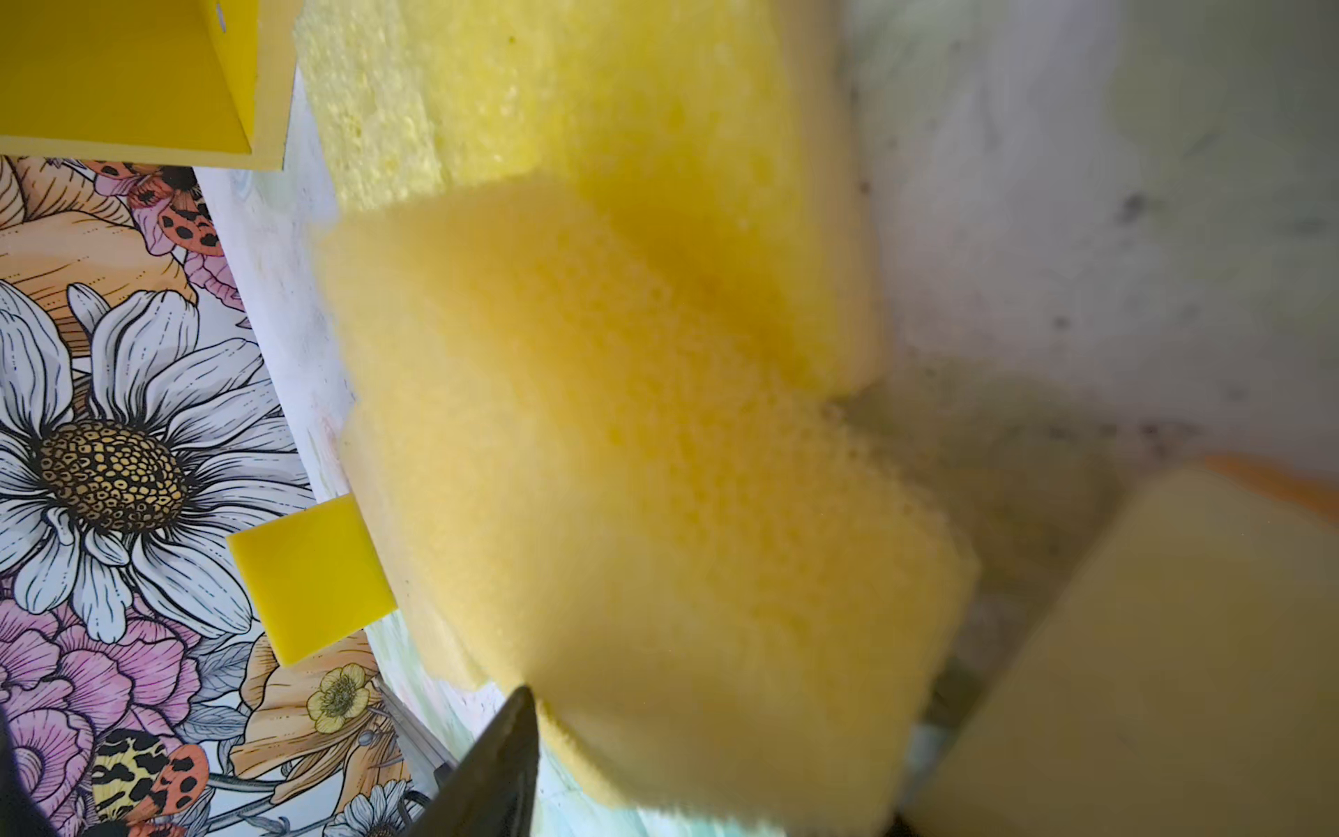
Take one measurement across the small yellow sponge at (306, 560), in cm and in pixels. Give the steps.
Physical span ≈ 8.4 cm
Edges: (289, 516), (338, 640)
Span in the image = √((338 - 289)² + (640 - 516)²) = 133 px
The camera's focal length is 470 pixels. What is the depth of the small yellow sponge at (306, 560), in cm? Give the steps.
Depth = focal length × physical span / span in the image = 470 × 8.4 / 133 = 29.7 cm
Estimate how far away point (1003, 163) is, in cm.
5.1
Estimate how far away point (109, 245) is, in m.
0.43
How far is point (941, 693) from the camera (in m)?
0.07
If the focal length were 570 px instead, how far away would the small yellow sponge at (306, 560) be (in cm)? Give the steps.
Depth = focal length × physical span / span in the image = 570 × 8.4 / 133 = 36.0 cm
